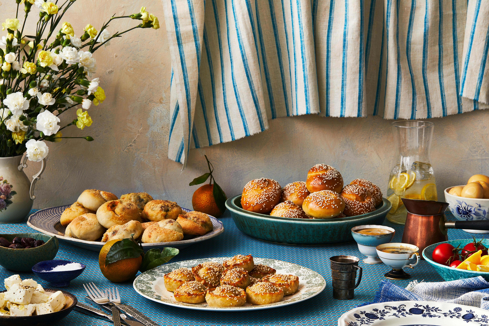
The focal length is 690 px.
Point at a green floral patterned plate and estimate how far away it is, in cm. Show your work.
Pixel: (165, 296)
Edges: (134, 285), (324, 283)
Size in the image = √((324 - 134)² + (285 - 283)²) = 190 px
True size ≈ 29.6 cm
Distance = focal length × true size / size in the image = 690 × 29.6 / 190 = 107.5 cm
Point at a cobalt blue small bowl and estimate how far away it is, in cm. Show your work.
Pixel: (56, 275)
Edges: (32, 270), (81, 273)
Size in the image = √((81 - 32)² + (273 - 270)²) = 49 px
True size ≈ 7.7 cm
Distance = focal length × true size / size in the image = 690 × 7.7 / 49 = 108.4 cm
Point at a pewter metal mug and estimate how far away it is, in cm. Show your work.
Pixel: (344, 275)
Edges: (344, 299), (345, 255)
Size in the image = √((345 - 344)² + (299 - 255)²) = 44 px
True size ≈ 6.7 cm
Distance = focal length × true size / size in the image = 690 × 6.7 / 44 = 105.1 cm
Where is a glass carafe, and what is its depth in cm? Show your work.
Pixel: (410, 167)
Edges: (403, 223), (416, 120)
Size in the image = √((416 - 403)² + (223 - 120)²) = 104 px
True size ≈ 22.2 cm
Distance = focal length × true size / size in the image = 690 × 22.2 / 104 = 147.3 cm
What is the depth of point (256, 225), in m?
1.331
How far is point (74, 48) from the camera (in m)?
1.348
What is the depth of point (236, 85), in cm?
152.4
